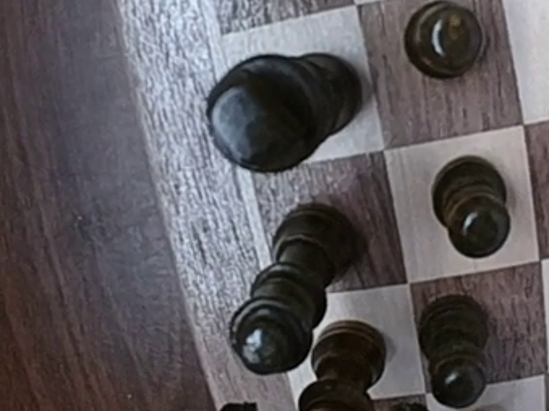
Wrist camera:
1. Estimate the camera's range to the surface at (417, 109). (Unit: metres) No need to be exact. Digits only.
0.11
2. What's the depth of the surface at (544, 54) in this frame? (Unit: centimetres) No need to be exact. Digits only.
10
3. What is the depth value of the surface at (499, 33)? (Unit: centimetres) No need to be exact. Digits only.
10
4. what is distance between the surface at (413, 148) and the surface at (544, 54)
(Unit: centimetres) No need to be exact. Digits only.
3
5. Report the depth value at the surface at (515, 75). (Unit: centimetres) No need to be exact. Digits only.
10
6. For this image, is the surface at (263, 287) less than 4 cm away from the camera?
no
